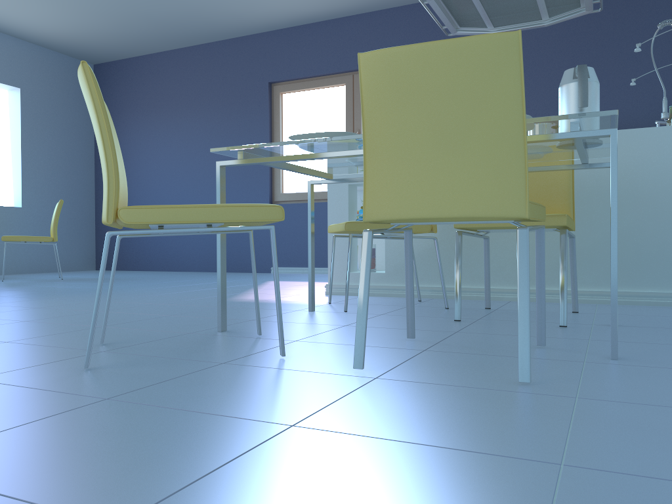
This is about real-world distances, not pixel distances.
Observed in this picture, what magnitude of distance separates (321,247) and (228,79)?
2115 mm

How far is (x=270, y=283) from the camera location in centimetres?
440

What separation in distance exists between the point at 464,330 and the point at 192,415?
1143 millimetres

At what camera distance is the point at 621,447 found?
2.59ft

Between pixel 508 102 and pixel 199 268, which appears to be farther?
pixel 199 268

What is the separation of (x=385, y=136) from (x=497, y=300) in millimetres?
1817

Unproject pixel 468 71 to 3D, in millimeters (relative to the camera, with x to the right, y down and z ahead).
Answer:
(269, -366, 1179)

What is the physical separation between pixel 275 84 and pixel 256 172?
926 mm

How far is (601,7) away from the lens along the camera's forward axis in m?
3.23

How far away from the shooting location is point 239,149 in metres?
1.81

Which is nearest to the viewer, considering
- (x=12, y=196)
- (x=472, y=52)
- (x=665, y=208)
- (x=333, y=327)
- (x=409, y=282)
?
(x=472, y=52)

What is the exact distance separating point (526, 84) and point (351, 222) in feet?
10.6

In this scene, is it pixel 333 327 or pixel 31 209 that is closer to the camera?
pixel 333 327

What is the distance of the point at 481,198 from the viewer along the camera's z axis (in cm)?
121

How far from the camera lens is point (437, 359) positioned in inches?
55.7

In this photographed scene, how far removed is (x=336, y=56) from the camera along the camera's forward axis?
5.68 m

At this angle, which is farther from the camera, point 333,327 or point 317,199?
point 317,199

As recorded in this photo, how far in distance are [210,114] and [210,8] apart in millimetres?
1217

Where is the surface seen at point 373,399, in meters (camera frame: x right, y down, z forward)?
(0.07, 0.27, 1.05)

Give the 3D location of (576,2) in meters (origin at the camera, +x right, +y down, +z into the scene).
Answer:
(1.31, -1.36, 3.18)

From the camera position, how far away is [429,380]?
3.90ft

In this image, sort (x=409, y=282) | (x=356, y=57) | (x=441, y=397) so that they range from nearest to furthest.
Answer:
(x=441, y=397) < (x=409, y=282) < (x=356, y=57)

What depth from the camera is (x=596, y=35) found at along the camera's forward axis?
15.4ft
